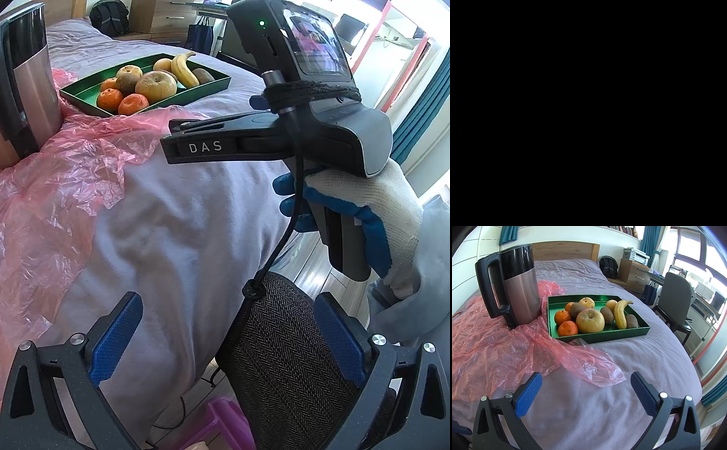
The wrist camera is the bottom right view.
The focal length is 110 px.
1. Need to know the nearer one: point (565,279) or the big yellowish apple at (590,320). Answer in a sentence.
Point (565,279) and the big yellowish apple at (590,320) differ in depth, and the closer of them is the big yellowish apple at (590,320).
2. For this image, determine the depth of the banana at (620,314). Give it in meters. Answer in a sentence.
From the lens, the banana at (620,314) is about 0.296 meters away.
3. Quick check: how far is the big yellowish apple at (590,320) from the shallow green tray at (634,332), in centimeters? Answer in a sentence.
Measured in 3D, the distance from the big yellowish apple at (590,320) to the shallow green tray at (634,332) is 13.5 centimeters.
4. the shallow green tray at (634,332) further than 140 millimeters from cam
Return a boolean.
True
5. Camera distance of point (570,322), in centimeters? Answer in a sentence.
Along the camera's viewing axis, point (570,322) is 22.8 centimeters out.
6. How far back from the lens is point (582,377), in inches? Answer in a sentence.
The distance between the lens and point (582,377) is 6.0 inches.
